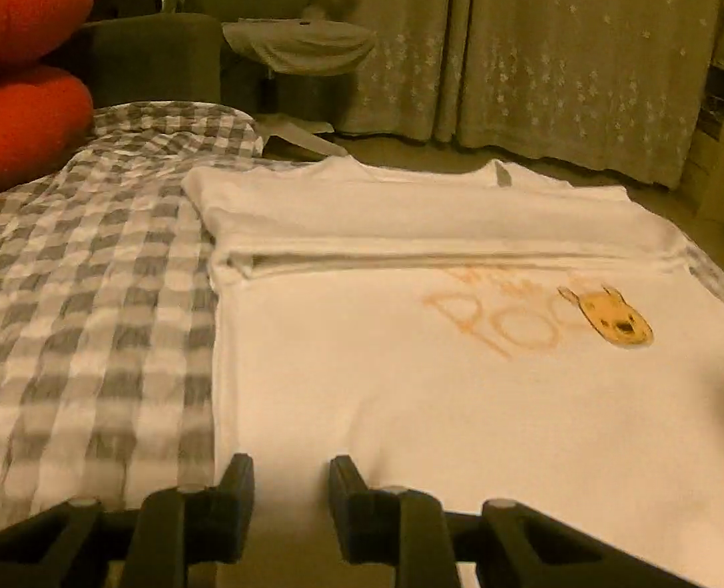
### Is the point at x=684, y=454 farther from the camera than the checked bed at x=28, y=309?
No.

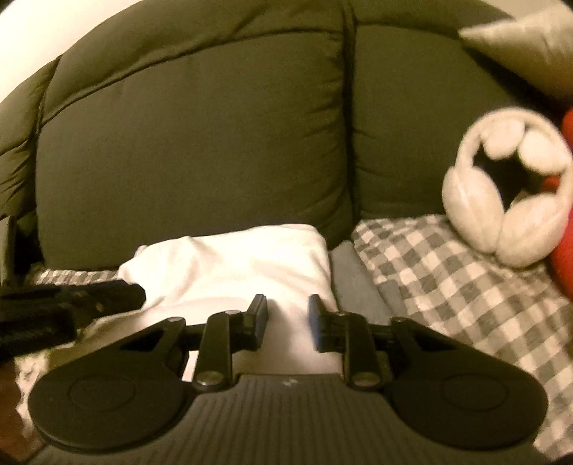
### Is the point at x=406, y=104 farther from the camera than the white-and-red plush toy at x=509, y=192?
Yes.

